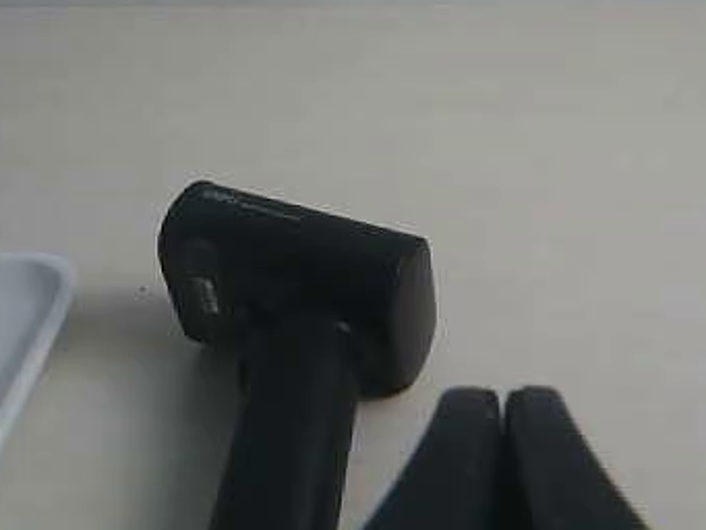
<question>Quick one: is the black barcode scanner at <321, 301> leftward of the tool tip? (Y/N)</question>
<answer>Y</answer>
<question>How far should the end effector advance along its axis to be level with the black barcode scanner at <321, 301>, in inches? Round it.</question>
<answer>Looks like 9 inches.</answer>
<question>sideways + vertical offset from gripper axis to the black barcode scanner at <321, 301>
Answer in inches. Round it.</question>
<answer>You'd move 2 inches to the left and 4 inches down.</answer>
